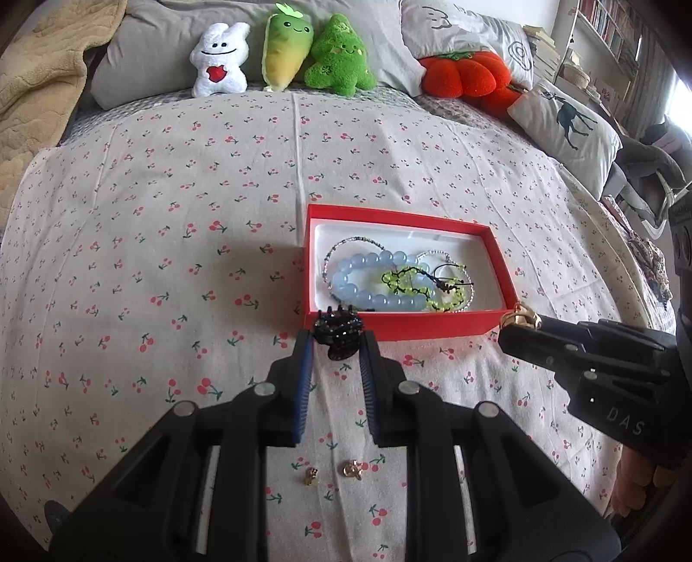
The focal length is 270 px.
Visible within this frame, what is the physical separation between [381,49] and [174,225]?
0.63 metres

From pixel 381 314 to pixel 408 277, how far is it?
0.05 metres

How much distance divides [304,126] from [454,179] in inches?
9.20

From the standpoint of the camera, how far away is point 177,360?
16.2 centimetres

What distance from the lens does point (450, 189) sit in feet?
1.13

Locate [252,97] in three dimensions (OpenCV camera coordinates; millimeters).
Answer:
(-129, -274, 339)

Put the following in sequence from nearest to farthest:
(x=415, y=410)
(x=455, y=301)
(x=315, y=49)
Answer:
1. (x=415, y=410)
2. (x=455, y=301)
3. (x=315, y=49)

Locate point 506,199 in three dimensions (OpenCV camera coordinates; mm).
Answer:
(292, -124, 372)

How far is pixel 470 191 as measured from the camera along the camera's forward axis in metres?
0.36

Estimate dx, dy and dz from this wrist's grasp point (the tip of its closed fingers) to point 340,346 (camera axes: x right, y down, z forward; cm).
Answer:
(0.3, -0.1, -1.2)

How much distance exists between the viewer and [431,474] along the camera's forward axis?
0.146 ft

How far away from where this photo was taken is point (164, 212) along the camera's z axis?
234mm

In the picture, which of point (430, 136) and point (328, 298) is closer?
point (328, 298)

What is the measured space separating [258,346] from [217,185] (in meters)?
0.19

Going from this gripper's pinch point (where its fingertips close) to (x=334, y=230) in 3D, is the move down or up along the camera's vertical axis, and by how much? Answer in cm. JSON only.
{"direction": "up", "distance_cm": 6.8}

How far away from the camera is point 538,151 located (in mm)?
455

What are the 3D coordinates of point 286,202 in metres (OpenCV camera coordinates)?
(-0.050, -0.072, 0.266)

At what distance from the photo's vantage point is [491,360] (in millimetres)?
204

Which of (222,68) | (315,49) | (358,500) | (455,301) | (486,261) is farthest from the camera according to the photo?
(315,49)

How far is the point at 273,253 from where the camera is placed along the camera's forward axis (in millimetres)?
231

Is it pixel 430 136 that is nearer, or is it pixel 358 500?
pixel 358 500

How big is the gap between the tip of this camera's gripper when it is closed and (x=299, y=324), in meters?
0.08

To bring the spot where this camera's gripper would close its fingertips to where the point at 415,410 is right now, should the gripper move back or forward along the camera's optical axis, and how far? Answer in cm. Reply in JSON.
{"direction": "back", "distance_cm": 6.4}

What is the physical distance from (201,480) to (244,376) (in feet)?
0.40

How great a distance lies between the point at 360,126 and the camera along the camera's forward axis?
34.4cm

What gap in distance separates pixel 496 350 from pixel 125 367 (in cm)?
32.2

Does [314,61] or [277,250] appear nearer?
[277,250]
